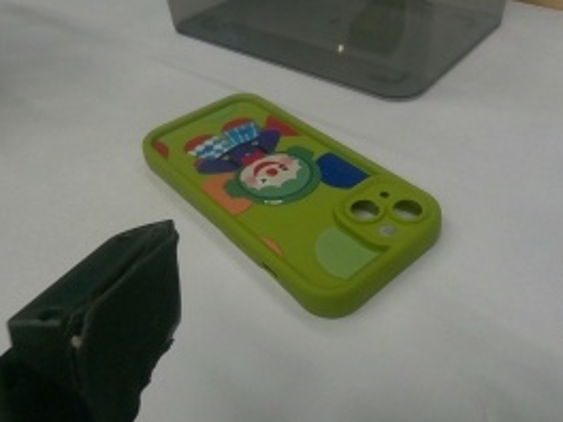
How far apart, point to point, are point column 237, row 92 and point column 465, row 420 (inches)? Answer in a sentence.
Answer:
Between point column 237, row 92 and point column 465, row 420, the distance is 9.3 in.
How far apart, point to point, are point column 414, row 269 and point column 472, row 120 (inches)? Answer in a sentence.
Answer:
Between point column 414, row 269 and point column 472, row 120, the distance is 4.7 in.
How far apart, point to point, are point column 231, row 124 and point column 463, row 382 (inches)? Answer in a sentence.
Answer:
Between point column 231, row 124 and point column 463, row 382, the distance is 6.9 in.
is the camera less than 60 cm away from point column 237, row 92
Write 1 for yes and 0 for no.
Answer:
1
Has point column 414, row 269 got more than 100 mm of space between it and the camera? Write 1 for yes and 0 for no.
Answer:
1
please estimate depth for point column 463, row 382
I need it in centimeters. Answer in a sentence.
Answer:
Point column 463, row 382 is at a depth of 14.9 cm.
